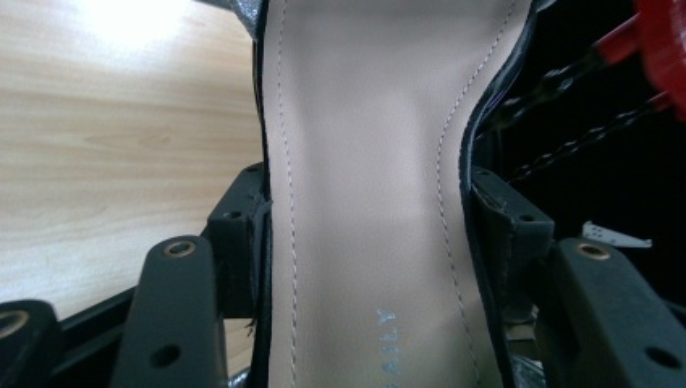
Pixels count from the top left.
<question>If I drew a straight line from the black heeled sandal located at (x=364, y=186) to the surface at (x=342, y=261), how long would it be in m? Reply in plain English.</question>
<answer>The real-world distance between the black heeled sandal located at (x=364, y=186) and the surface at (x=342, y=261) is approximately 0.020 m.</answer>
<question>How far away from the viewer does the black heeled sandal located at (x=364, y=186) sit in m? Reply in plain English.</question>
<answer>The picture puts the black heeled sandal located at (x=364, y=186) at a depth of 0.090 m.</answer>
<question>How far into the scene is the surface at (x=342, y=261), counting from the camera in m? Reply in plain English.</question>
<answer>Seen from the camera, the surface at (x=342, y=261) lies at a depth of 0.085 m.</answer>
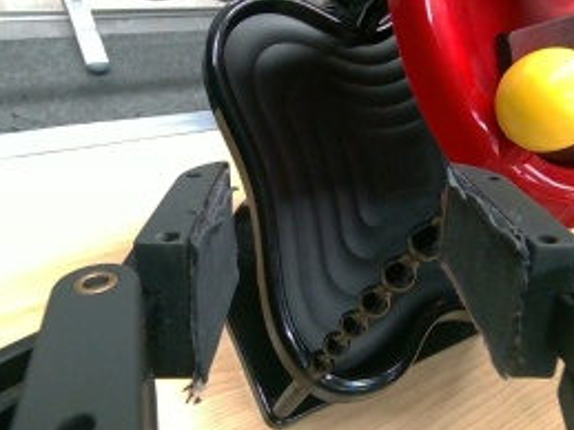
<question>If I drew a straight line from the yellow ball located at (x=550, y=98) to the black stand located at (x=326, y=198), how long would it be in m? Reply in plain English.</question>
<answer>The real-world distance between the yellow ball located at (x=550, y=98) and the black stand located at (x=326, y=198) is approximately 0.234 m.</answer>
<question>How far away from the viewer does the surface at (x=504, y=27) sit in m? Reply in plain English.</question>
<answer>The picture puts the surface at (x=504, y=27) at a depth of 0.183 m.</answer>
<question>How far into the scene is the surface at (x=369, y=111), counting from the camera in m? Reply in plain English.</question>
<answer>Seen from the camera, the surface at (x=369, y=111) lies at a depth of 0.396 m.</answer>
